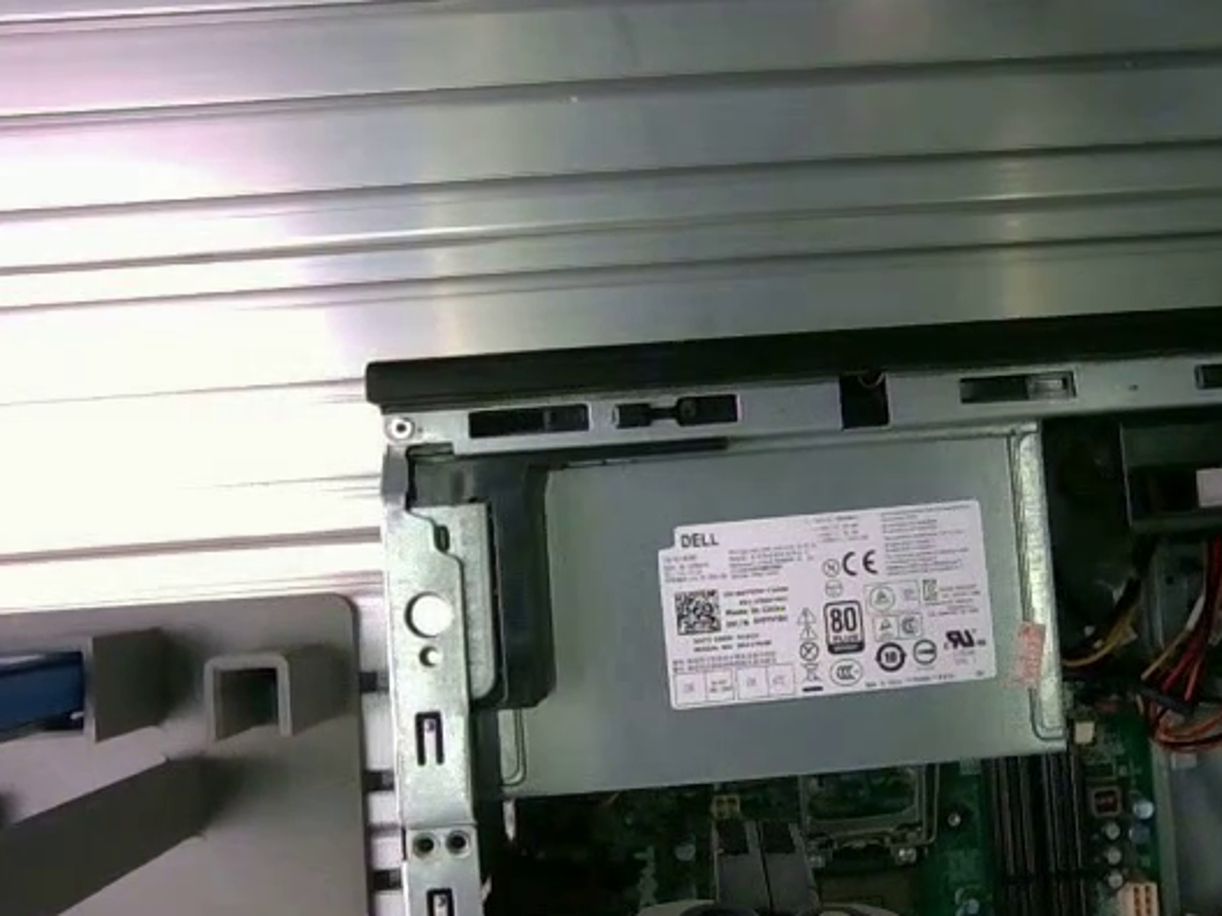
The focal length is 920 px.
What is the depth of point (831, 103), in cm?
38.5
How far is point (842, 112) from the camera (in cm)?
38.5
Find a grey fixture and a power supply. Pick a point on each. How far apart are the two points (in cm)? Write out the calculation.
Grey fixture: pixel (235, 847), depth ≈ 35.8 cm
Power supply: pixel (801, 622), depth ≈ 21.6 cm
Difference across the image ≈ 23.2 cm
Depth difference = 35.8 - 21.6 = 14.2 cm
Straight-line distance = √(difference across the image² + depth difference²) = √(23.2² + 14.2²) = 27.2 cm
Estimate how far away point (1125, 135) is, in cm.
38.8
